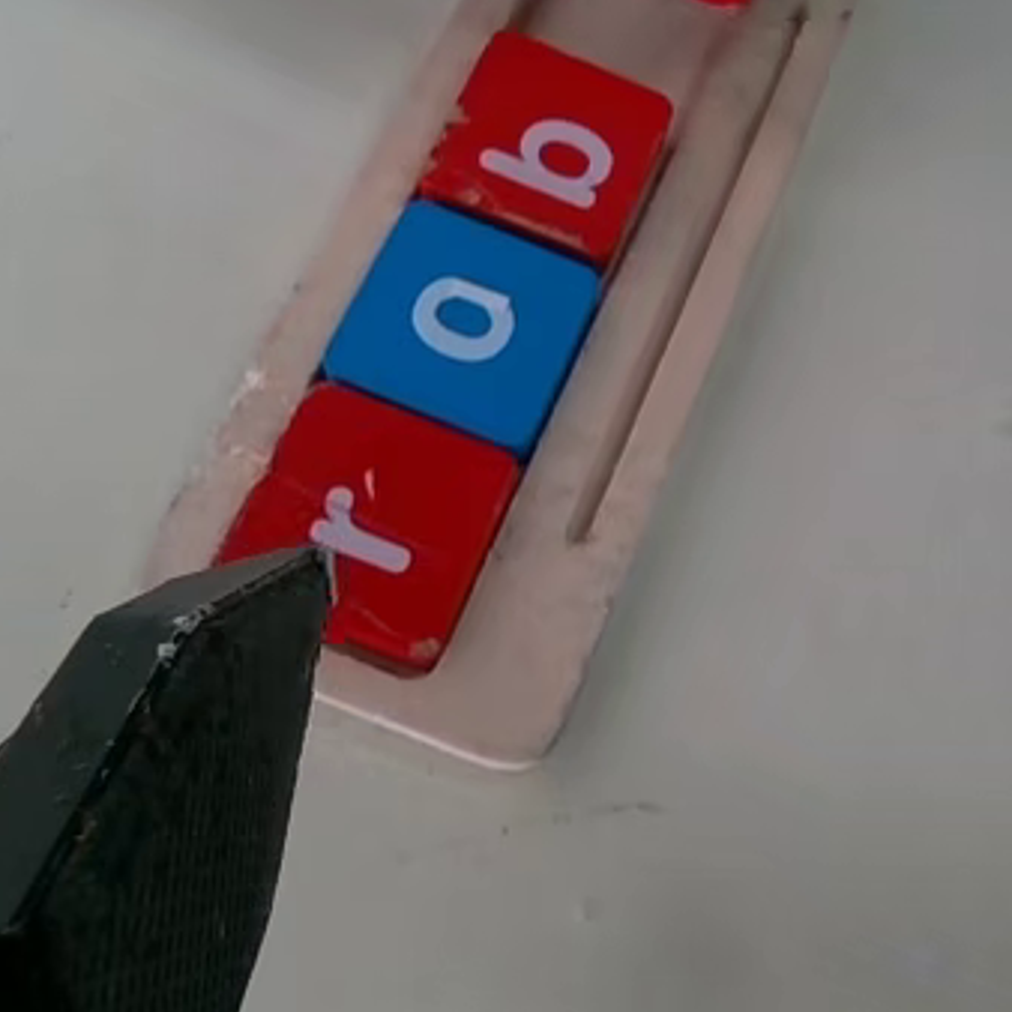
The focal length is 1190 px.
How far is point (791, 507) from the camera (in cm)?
17.3
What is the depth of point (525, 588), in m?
0.16
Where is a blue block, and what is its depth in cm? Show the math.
Pixel: (462, 327)
Edges: (364, 283), (567, 366)
Size in pixels = sqrt((567 - 364)^2 + (366 - 283)^2) = 219 px
Actual size ≈ 3.1 cm
Depth = focal length * actual size / size in pixels = 1190 * 3.1 / 219 = 16.8 cm
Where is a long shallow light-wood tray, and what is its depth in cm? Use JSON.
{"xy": [741, 79], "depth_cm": 19.5}
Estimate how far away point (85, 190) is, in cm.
17.7
